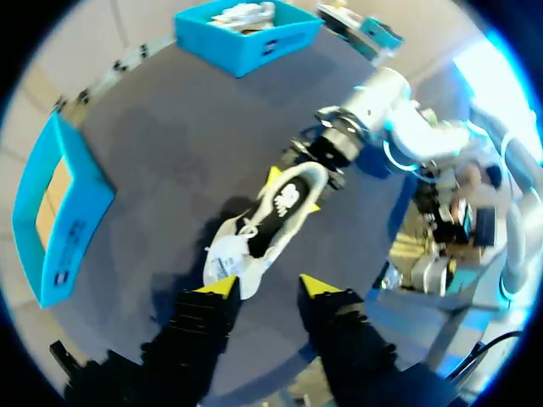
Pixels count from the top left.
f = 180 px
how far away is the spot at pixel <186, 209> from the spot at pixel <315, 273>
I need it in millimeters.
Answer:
305 millimeters
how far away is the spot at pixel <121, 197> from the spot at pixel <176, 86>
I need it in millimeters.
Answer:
302 millimeters
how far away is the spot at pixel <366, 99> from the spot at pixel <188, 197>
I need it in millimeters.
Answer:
391 millimeters
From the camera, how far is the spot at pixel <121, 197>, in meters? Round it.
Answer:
0.29 meters
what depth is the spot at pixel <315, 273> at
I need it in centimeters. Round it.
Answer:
37 centimeters
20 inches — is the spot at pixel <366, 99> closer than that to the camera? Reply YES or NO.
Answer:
YES
